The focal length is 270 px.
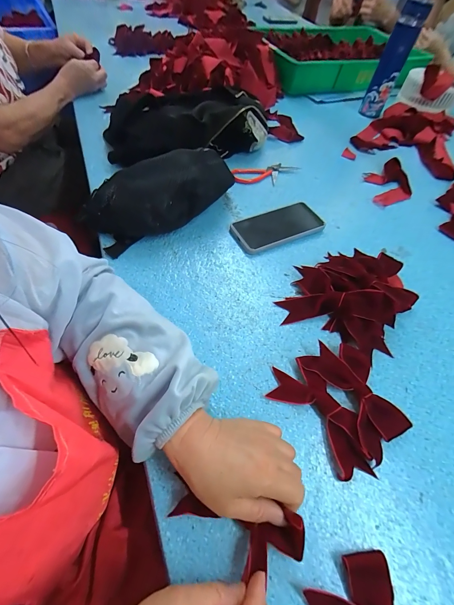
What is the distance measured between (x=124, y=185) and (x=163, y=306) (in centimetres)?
20.3

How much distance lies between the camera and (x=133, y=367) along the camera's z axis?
258 millimetres

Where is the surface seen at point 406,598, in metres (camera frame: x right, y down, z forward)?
(0.158, 0.262, 0.235)

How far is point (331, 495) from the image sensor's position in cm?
27.4

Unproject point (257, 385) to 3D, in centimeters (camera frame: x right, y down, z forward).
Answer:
(3.7, 10.3, 33.4)

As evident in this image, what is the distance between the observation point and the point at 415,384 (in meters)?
0.35

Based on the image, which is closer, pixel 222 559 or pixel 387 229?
pixel 222 559

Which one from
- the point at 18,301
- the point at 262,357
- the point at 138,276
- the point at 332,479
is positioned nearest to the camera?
the point at 18,301

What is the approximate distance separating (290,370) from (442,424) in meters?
0.19

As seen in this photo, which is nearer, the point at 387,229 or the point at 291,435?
the point at 291,435

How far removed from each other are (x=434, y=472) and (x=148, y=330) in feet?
1.14

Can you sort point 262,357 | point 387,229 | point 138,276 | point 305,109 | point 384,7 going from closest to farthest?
point 262,357 → point 138,276 → point 387,229 → point 305,109 → point 384,7

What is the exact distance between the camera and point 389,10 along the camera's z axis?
3.509ft

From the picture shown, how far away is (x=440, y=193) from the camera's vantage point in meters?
0.61

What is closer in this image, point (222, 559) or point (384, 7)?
point (222, 559)

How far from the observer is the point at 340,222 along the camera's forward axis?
1.723ft

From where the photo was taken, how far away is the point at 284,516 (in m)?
0.23

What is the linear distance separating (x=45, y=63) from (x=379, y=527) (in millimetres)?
1158

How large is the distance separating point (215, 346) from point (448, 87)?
0.95 meters

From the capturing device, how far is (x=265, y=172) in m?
0.59

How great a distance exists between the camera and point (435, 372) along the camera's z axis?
1.198 ft

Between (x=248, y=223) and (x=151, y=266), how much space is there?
19.2cm

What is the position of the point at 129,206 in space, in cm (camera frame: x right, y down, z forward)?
(-14.7, -14.3, 41.3)
